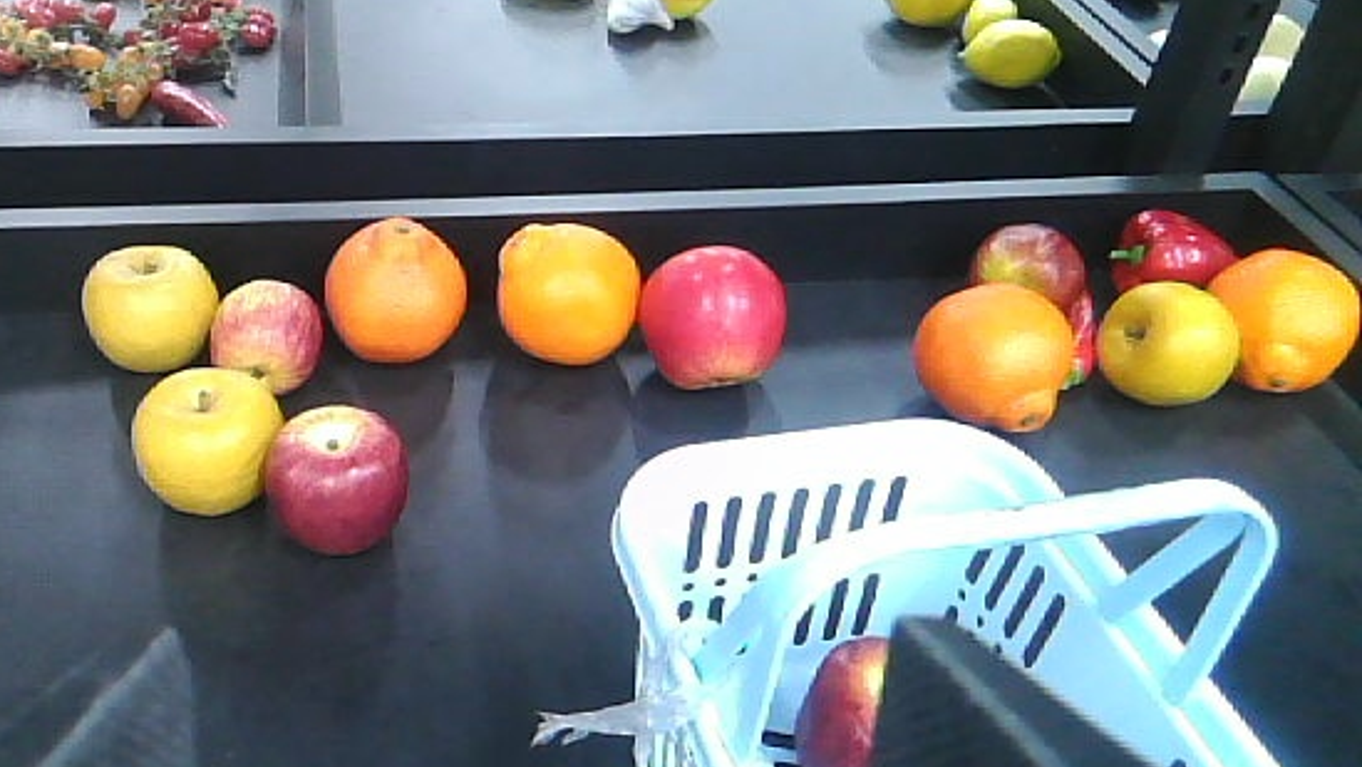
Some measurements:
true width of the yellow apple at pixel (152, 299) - 7.7 cm
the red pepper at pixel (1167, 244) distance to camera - 85.8 cm
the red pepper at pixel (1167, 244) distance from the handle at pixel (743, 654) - 60.9 cm
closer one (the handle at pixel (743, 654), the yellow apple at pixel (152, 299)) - the handle
